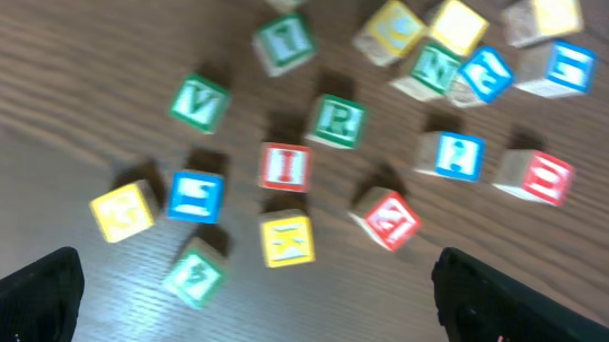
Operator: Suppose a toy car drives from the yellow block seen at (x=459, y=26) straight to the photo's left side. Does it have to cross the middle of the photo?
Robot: yes
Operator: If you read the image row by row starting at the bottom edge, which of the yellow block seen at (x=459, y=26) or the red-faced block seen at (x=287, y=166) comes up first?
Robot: the red-faced block
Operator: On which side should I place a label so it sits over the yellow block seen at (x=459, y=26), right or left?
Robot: right
